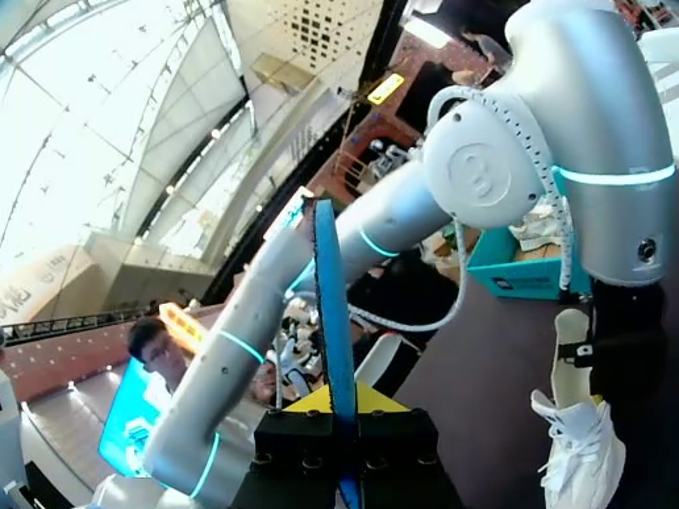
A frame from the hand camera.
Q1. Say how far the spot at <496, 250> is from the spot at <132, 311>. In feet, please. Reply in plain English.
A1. Looks like 21.7 feet.

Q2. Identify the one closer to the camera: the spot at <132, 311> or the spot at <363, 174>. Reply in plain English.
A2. The closer one is the spot at <132, 311>.

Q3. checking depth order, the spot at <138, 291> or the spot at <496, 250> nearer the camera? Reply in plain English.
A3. The spot at <496, 250>, it seems.

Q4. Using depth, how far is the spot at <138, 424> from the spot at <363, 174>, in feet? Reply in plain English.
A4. It comes to 22.9 feet.

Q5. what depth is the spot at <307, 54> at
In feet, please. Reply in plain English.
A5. 16.7 feet.

